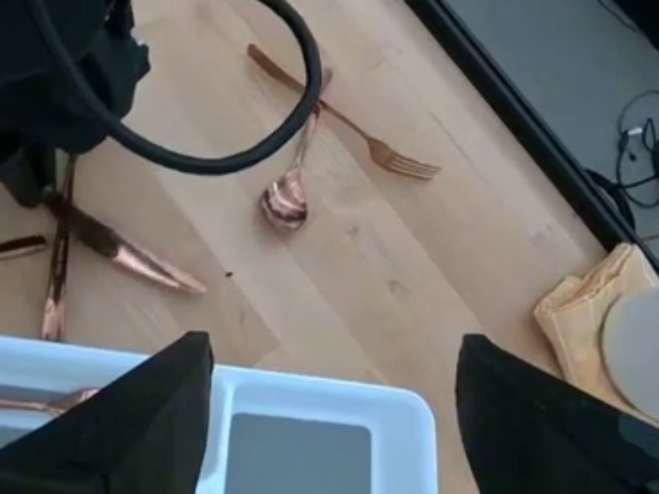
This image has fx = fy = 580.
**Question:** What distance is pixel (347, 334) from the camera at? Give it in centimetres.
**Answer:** 39.8 centimetres.

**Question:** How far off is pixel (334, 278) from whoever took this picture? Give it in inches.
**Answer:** 16.1 inches.

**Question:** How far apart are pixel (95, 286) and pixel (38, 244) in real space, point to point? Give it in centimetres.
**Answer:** 4.3 centimetres.

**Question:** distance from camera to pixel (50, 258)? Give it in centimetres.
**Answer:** 33.5 centimetres.

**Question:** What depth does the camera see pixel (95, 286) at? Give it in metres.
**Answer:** 0.340 metres.

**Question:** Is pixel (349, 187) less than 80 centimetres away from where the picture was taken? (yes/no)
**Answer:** Yes.

